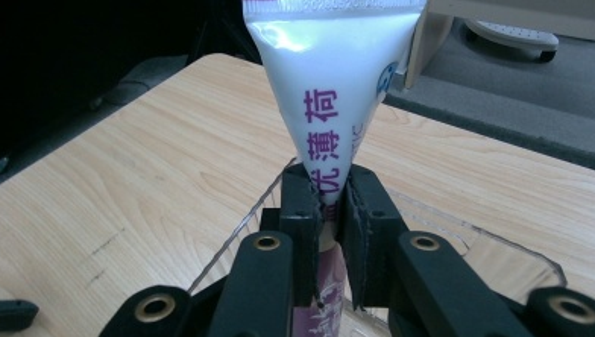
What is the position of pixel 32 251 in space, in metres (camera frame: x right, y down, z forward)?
(-0.212, 0.066, 0.262)

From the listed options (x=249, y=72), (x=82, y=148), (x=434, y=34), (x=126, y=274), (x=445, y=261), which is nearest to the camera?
(x=445, y=261)

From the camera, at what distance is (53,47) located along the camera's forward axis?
1127 mm

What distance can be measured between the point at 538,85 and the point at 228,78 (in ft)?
4.773

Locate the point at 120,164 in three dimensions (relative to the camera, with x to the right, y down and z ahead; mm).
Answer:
(-175, -4, 324)

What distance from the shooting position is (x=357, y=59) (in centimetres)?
7.5

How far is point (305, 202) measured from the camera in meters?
0.081

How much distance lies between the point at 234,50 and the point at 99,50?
0.513 meters

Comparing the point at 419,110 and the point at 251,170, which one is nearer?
the point at 251,170

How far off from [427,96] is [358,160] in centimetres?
118.5

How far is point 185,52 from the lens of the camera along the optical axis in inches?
62.10

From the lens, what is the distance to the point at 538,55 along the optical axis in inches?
59.56

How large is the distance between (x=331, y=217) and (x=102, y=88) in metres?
1.521

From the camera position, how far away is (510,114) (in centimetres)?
125.4

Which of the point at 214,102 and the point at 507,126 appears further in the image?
the point at 507,126

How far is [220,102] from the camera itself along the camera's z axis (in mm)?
387

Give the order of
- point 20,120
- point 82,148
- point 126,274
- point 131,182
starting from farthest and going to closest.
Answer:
1. point 20,120
2. point 82,148
3. point 131,182
4. point 126,274

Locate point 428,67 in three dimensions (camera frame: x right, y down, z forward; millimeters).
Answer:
(598, -460, 1500)

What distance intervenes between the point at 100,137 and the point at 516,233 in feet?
1.322

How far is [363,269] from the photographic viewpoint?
7.8cm

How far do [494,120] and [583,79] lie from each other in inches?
20.23

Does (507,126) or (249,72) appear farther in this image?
(507,126)

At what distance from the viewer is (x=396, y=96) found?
4.497ft
